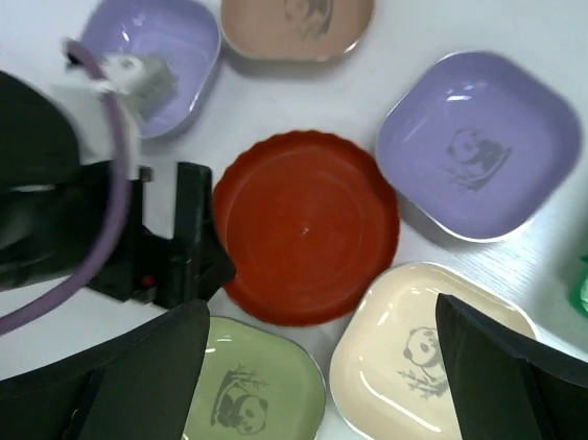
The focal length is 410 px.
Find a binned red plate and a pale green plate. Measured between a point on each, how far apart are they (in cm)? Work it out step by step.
Binned red plate: pixel (307, 209), depth ≈ 37.3 cm
Pale green plate: pixel (258, 400), depth ≈ 35.7 cm
Gap across the image ≈ 17.3 cm
Depth gap = 37.3 − 35.7 = 1.6 cm
Total distance = √(gap across the image² + depth gap²) = √(17.3² + 1.6²) = 17.4 cm
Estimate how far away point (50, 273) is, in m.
0.206
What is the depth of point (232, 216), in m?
0.382
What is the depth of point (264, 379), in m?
0.358
